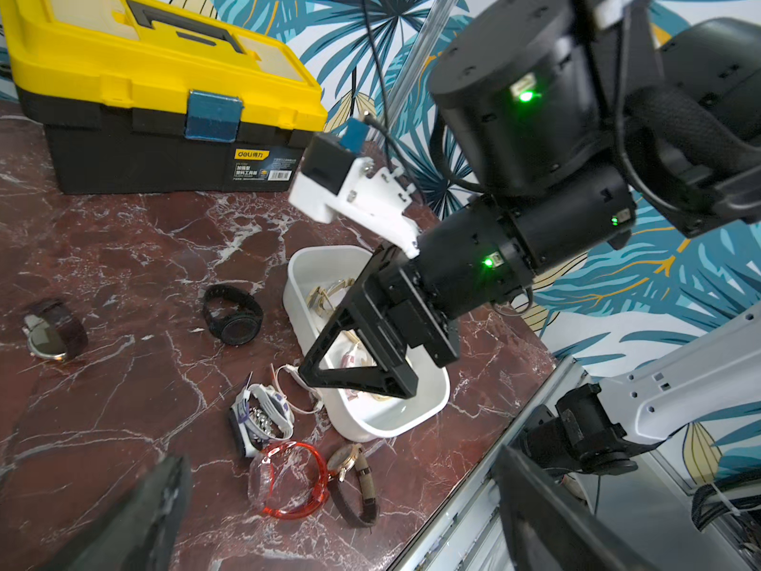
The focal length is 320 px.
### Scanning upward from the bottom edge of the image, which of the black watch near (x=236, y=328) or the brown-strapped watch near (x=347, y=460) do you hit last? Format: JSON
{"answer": "the black watch"}

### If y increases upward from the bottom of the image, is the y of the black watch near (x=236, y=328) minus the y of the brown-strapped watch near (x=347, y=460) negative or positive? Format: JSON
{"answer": "positive"}

